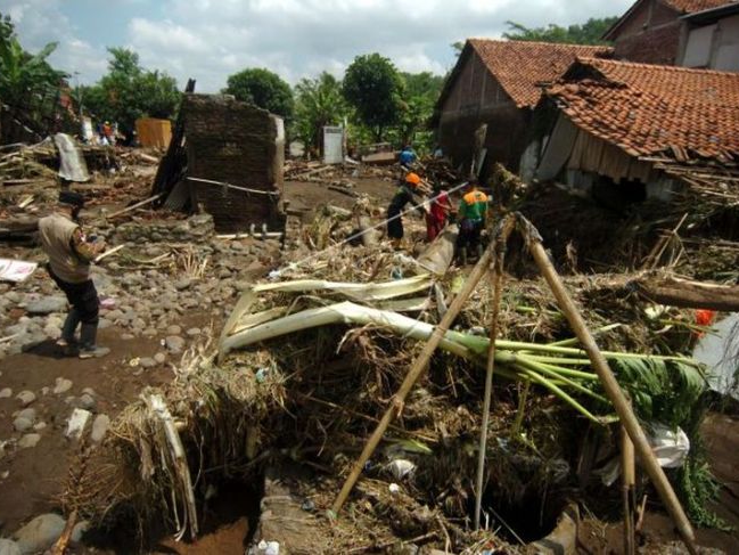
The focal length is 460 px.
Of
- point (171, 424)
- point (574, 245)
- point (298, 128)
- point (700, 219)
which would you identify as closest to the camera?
point (171, 424)

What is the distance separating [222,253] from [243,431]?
6786mm

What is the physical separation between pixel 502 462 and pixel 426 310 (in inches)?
45.8

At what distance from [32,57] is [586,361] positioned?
868 inches

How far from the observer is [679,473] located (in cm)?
360

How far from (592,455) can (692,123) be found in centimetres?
913

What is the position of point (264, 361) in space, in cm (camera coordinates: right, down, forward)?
(-72, 58, 318)

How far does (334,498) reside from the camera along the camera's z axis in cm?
309

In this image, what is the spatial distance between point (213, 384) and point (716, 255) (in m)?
6.33

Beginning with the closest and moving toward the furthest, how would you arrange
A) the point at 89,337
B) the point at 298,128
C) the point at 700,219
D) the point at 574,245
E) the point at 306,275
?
the point at 306,275 < the point at 89,337 < the point at 700,219 < the point at 574,245 < the point at 298,128

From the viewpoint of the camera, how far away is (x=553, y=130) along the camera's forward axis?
11914mm

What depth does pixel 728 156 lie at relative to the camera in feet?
26.7

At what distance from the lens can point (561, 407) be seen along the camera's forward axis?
126 inches

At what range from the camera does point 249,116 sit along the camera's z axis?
33.1 feet

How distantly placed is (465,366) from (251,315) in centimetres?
161

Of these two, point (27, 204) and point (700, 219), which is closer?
point (700, 219)

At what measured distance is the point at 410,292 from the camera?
3.37m

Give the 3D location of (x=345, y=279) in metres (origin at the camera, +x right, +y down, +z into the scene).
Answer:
(-0.19, 0.02, 3.66)

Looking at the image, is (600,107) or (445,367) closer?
(445,367)

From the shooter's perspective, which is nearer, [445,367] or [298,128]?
[445,367]

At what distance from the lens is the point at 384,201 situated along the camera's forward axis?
16082 mm

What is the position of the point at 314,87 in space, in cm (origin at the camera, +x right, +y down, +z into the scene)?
(-343, -1188, 2890)

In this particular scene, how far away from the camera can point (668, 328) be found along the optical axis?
3464mm
